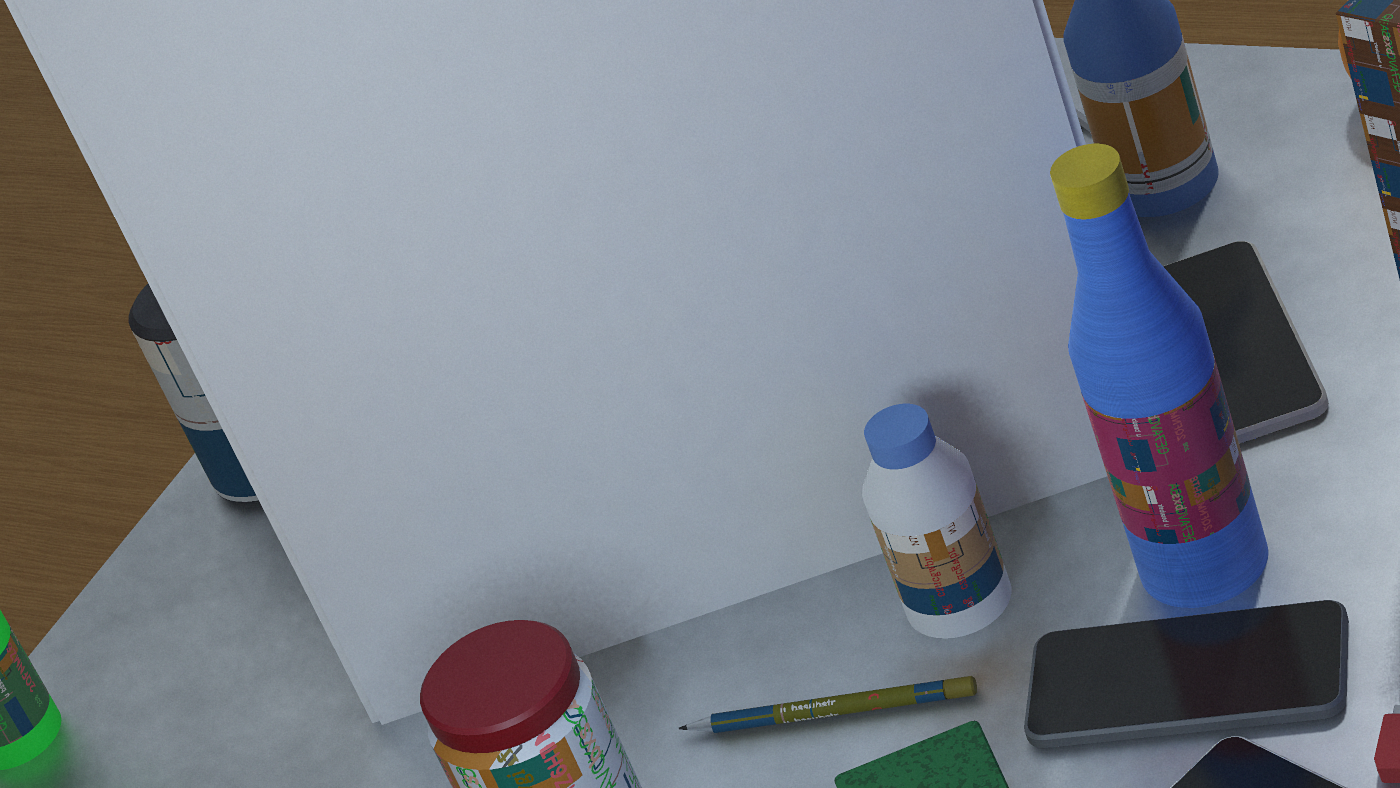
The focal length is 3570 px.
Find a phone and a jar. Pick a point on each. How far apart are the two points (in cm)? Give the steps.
Phone: pixel (1188, 674), depth ≈ 157.2 cm
Jar: pixel (521, 713), depth ≈ 150.4 cm
Offset in the image plane ≈ 29.1 cm
Depth offset = 157.2 - 150.4 = 6.8 cm
Distance = √(offset in the image plane² + depth offset²) = √(29.1² + 6.8²) = 29.9 cm
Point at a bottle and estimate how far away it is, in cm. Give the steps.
Pixel: (1154, 398)
Opposite edges: (1082, 394), (1213, 355)
Apparent span = √((1213 - 1082)² + (394 - 355)²) = 137 px
True span ≈ 5.9 cm
Depth = focal length · true span / apparent span = 3570 · 5.9 / 137 = 153.7 cm
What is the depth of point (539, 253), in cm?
158.3
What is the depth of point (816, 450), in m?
1.669
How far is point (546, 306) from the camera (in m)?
1.600
